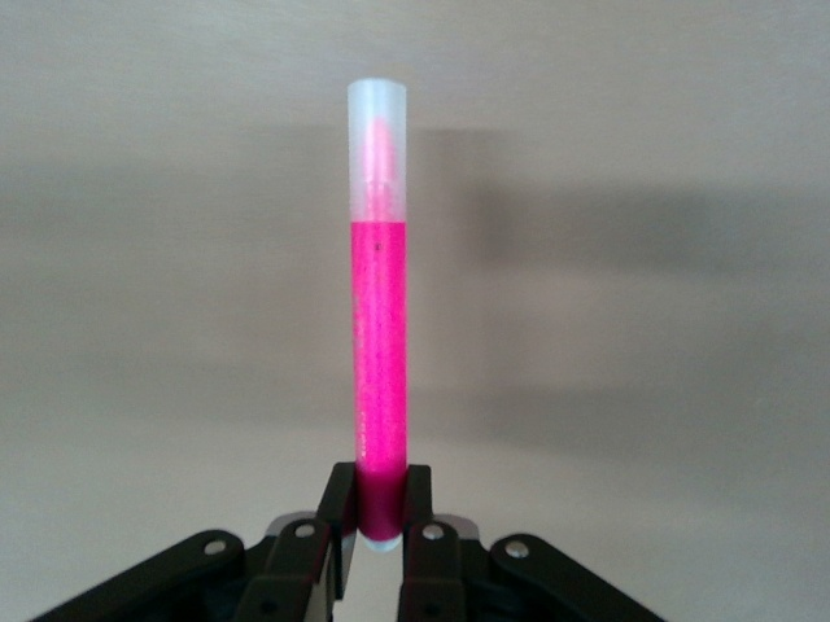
Prompt: How wide should I open the fingers to get around the magenta-pink pen at pixel (x=376, y=100)? Tell me briefly.
Response: The magenta-pink pen at pixel (x=376, y=100): about 1.4 cm.

